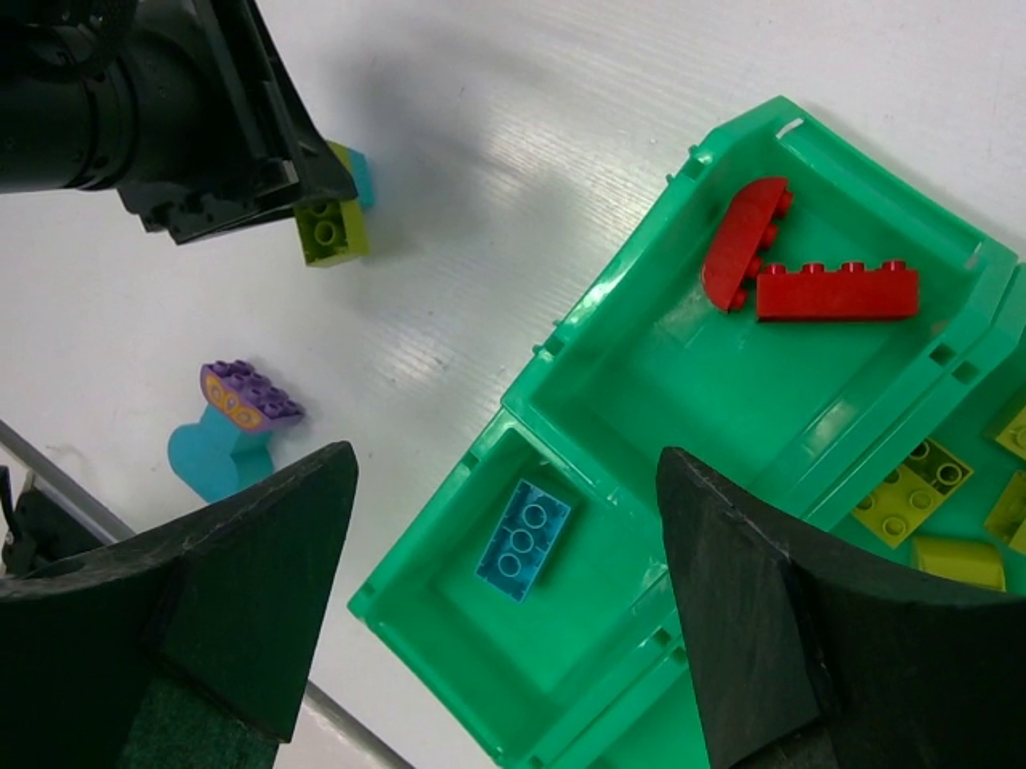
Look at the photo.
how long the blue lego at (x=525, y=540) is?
~0.063 meters

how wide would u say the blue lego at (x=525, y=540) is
~0.034 meters

